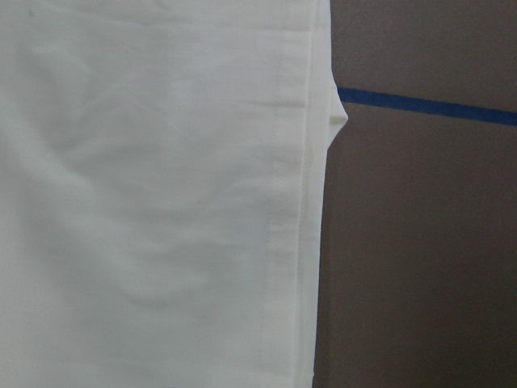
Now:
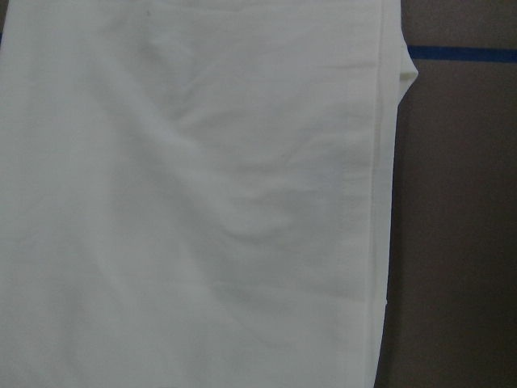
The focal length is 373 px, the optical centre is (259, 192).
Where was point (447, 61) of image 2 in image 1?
[377, 108]
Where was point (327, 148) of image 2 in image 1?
[250, 195]
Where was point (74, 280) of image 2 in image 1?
out of view
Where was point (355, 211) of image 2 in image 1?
[280, 268]
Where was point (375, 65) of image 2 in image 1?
[304, 105]
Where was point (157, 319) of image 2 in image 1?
out of view
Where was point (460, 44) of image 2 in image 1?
[388, 90]
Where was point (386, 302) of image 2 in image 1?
[313, 374]
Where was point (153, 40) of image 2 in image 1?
[36, 49]
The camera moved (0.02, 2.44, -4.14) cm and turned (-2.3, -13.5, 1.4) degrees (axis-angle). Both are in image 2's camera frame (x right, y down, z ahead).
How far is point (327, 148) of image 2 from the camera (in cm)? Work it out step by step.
Match in image 1: (250, 195)
Lens distortion: small
Corrected for the turn = (250, 195) rotated by (2.3, 13.5, -1.4) degrees = (339, 179)
Shift in y = 179 - 148 = 31 px
Pixels from centre = 179 - 192 = -13 px
Depth = (focal length · move down - pixels from centre · move ahead) / shift = (373 · 2.44 - (-13) · (-4.14)) / 31 = (910.12 - 53.82) / 31 = 856.3 / 31 = 27.6 cm
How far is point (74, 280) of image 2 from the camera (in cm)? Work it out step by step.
Match in image 1: out of view, so can't triangulate
Depth by eye ≈ 29.0 cm
